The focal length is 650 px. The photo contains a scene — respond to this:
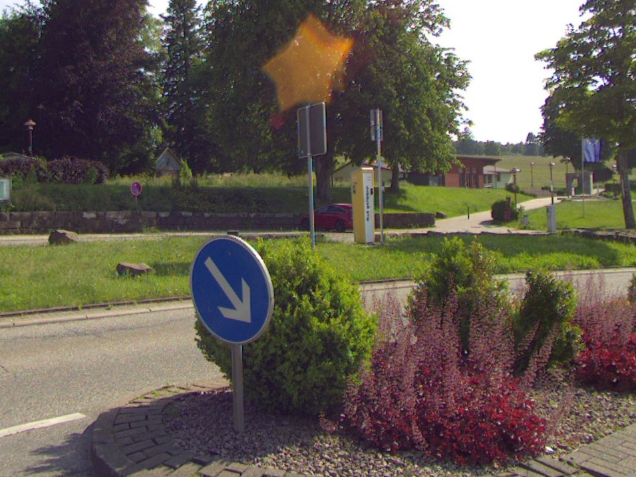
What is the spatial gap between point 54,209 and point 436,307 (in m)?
23.4

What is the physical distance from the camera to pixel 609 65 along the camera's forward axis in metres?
24.7

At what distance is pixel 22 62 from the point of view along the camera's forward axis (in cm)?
6062

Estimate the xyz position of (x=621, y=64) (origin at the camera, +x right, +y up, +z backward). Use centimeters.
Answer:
(995, 564, -2382)

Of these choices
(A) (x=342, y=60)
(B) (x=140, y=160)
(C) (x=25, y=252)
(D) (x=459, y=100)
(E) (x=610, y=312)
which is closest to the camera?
(E) (x=610, y=312)

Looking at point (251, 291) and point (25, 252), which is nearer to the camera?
point (251, 291)

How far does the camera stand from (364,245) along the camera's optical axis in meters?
15.8

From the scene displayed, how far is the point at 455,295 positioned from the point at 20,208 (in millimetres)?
23370

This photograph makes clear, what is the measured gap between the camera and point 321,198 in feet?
140

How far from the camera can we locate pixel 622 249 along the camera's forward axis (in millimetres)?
19959

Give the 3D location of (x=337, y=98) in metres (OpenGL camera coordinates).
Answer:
(1.06, 7.86, -38.64)

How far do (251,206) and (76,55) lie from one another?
1185 inches

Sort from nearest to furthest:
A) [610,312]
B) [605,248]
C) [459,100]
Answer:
[610,312] → [605,248] → [459,100]

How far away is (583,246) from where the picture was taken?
19.6 meters

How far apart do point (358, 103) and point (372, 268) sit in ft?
98.5

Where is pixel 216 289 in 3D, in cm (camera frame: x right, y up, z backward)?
(-59, -29, -380)

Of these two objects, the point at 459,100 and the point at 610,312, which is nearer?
the point at 610,312

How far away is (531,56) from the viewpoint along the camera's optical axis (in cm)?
2522

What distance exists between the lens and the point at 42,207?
25745mm

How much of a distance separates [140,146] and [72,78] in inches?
652

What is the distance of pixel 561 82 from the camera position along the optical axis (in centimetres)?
2561

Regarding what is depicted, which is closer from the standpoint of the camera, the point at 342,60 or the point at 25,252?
the point at 25,252

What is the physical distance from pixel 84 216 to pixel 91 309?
1933 centimetres
